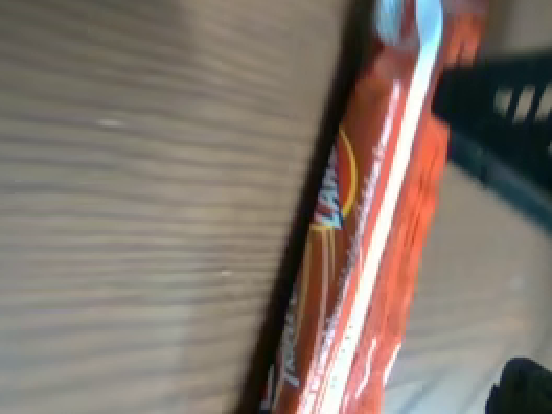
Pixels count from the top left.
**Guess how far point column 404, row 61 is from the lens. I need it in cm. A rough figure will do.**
20cm

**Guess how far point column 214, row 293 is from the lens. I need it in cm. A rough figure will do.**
18cm

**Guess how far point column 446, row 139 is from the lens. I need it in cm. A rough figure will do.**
22cm

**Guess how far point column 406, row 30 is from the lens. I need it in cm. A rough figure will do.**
20cm

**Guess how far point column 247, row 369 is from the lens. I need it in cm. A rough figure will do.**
20cm

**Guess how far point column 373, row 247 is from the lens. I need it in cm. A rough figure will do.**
20cm

